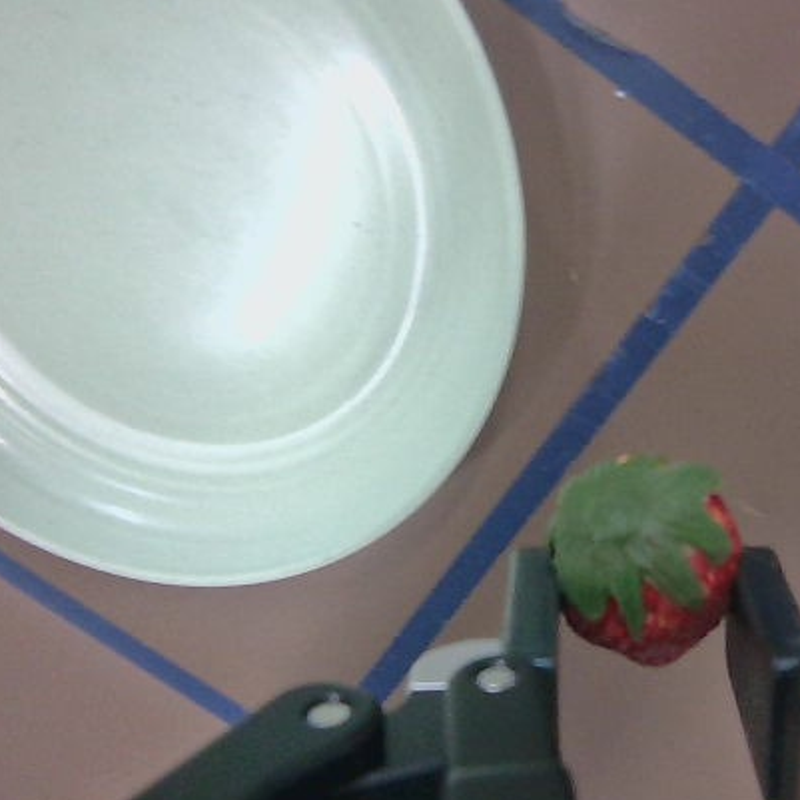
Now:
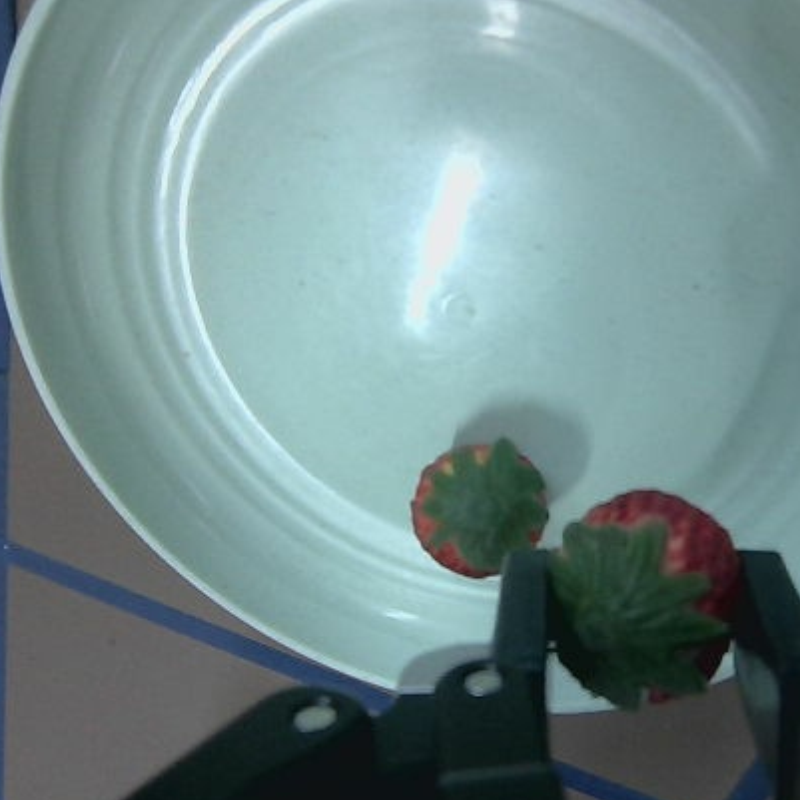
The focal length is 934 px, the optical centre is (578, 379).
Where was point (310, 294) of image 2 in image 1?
[26, 153]
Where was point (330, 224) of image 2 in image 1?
[57, 94]
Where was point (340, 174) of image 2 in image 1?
[74, 52]
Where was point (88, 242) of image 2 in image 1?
out of view
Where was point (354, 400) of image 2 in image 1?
[47, 260]
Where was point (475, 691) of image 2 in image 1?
on the gripper
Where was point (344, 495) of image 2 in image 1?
[19, 350]
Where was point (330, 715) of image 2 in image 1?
on the gripper
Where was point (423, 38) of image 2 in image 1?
out of view
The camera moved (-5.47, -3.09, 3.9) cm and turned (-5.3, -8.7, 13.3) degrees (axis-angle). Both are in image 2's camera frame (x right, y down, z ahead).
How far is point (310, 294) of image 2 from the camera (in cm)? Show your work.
In image 1: (26, 153)
Lens distortion: small
Without the rotation = (26, 153) rotated by (5.3, 8.7, -13.3) degrees = (150, 192)
Shift in x = 150 − 310 = -160 px
Pixels from centre = 150 − 578 = -428 px
Depth = (focal length × move right − pixels from centre × move ahead) ÷ shift = (934 × (-5.47) − (-428) × 3.9) ÷ (-160) = (-5108.98 − (-1669.2)) ÷ (-160) = -3439.78 ÷ (-160) = 21.5 cm
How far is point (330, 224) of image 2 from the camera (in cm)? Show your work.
In image 1: (57, 94)
Lens distortion: small
Without the rotation = (57, 94) rotated by (5.3, 8.7, -13.3) degrees = (161, 130)
Shift in x = 161 − 330 = -169 px
Pixels from centre = 161 − 578 = -417 px
Depth = (focal length × move right − pixels from centre × move ahead) ÷ shift = (934 × (-5.47) − (-417) × 3.9) ÷ (-169) = (-5108.98 − (-1626.3)) ÷ (-169) = -3482.68 ÷ (-169) = 20.6 cm
